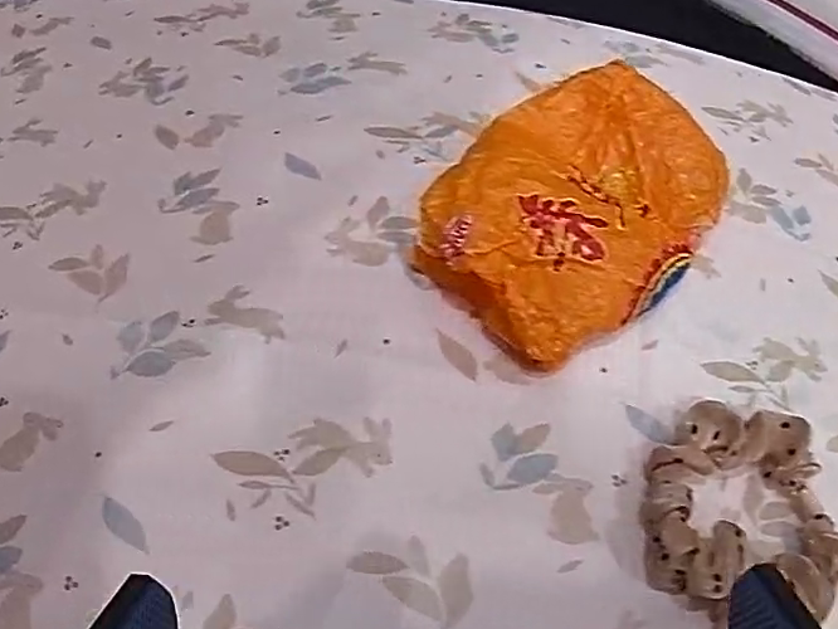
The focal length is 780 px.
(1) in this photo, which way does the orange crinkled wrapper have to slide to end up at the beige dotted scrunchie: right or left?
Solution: right
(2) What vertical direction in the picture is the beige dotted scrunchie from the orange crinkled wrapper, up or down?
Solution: down
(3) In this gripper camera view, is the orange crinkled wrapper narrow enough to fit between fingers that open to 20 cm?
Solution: yes
